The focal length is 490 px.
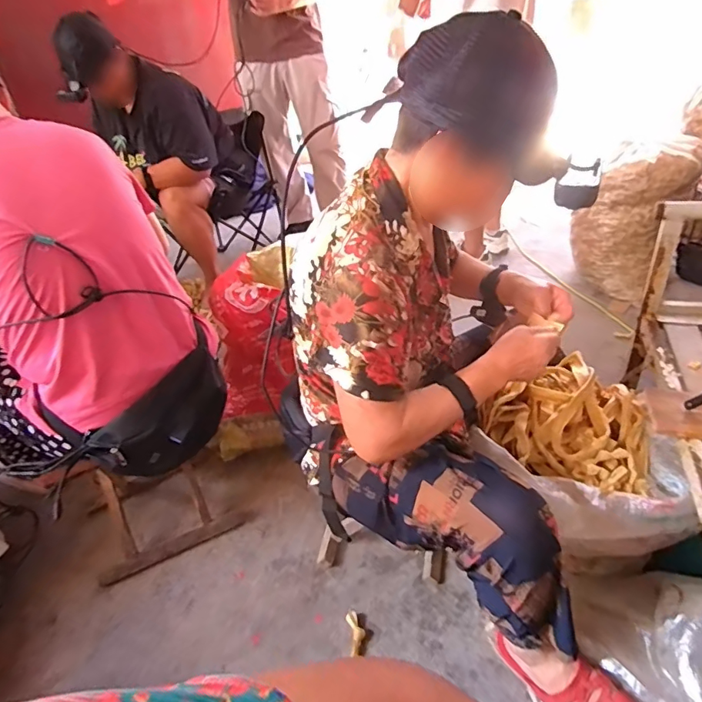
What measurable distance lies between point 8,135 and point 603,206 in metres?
1.651

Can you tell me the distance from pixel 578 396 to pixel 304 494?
631 mm

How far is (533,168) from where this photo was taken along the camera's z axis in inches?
23.61

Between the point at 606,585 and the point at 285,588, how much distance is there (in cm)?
57.5

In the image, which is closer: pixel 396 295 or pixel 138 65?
pixel 396 295

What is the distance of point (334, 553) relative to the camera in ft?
3.292

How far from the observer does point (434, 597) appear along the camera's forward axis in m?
0.925

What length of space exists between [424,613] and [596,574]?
0.308 metres

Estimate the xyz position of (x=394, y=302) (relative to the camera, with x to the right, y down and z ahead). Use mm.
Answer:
(53, -60, 598)

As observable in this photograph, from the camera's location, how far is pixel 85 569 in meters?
1.063

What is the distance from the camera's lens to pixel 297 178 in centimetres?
232.5

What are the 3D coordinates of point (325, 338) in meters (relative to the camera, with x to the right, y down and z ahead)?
(-0.033, -0.016, 0.627)

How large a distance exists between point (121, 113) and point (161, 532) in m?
1.340

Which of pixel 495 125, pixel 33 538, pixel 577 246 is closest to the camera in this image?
pixel 495 125

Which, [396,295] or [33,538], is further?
[33,538]

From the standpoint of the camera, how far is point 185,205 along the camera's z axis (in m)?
1.662

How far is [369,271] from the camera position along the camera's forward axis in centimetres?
57.6

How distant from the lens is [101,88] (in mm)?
1522

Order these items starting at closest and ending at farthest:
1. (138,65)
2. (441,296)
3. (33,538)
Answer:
(441,296), (33,538), (138,65)

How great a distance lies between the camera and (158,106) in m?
1.574

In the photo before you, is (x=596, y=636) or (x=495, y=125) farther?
(x=596, y=636)

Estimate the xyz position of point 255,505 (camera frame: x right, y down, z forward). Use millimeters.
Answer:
(-225, 362, 1141)

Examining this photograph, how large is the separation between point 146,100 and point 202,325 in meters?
1.032
